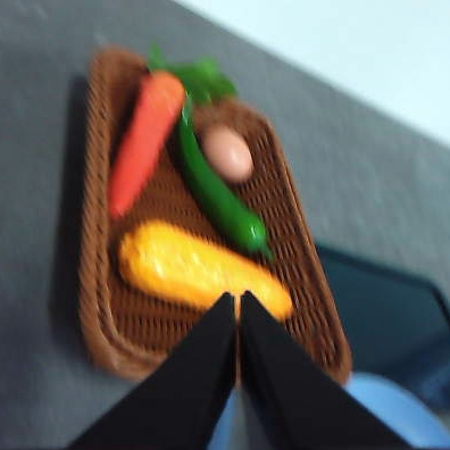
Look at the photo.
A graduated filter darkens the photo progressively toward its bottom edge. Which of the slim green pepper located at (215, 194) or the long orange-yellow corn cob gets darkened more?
the long orange-yellow corn cob
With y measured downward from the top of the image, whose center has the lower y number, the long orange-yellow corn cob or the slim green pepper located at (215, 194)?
the slim green pepper
